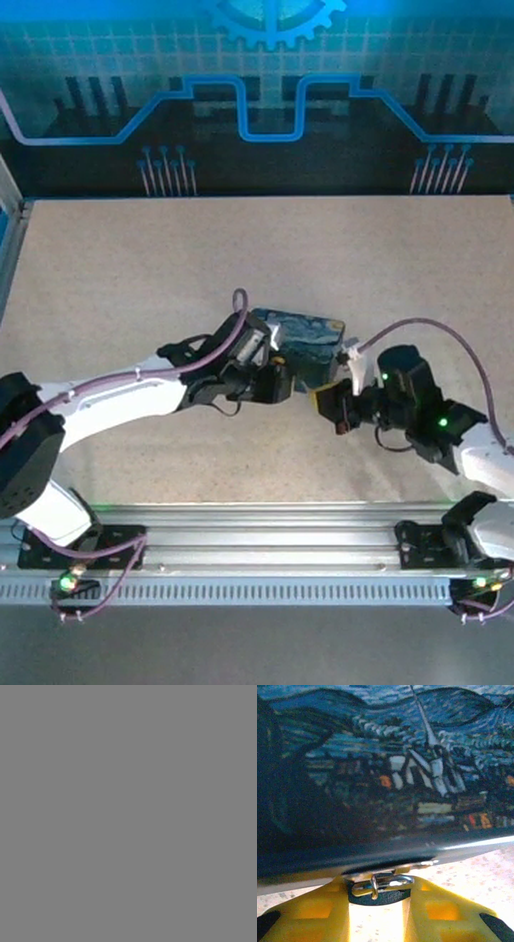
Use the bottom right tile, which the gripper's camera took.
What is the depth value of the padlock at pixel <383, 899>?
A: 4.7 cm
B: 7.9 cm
B
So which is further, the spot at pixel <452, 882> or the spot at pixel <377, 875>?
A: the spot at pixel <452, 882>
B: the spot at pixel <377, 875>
A
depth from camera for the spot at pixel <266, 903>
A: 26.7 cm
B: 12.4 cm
B
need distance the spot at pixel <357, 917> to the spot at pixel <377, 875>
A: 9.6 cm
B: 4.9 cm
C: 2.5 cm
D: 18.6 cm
A
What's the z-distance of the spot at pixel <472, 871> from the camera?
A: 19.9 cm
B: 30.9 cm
A
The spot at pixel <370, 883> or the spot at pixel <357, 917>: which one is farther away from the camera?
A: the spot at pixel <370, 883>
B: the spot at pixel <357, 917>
B
